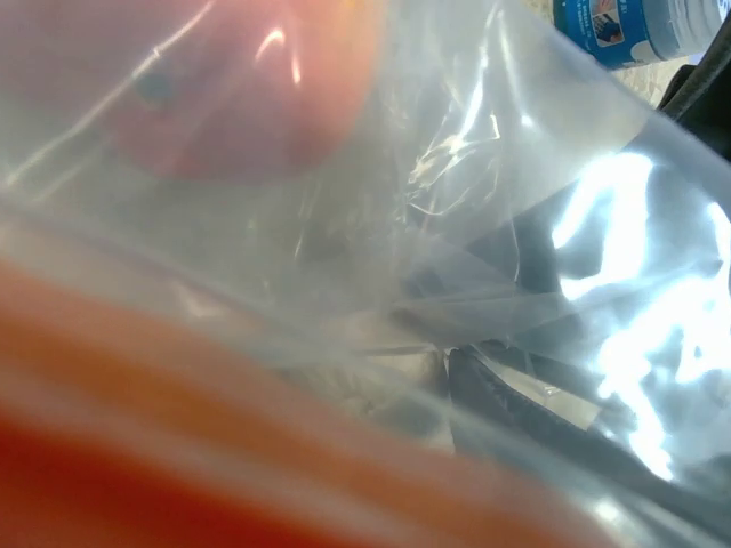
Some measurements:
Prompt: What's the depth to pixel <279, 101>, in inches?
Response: 6.2 in

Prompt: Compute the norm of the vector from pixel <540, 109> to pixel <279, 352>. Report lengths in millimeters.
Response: 161 mm

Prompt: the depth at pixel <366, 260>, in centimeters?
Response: 17.1 cm

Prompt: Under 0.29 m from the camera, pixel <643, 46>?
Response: Yes

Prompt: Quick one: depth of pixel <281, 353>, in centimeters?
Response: 15.3 cm

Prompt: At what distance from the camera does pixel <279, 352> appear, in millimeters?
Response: 153 mm

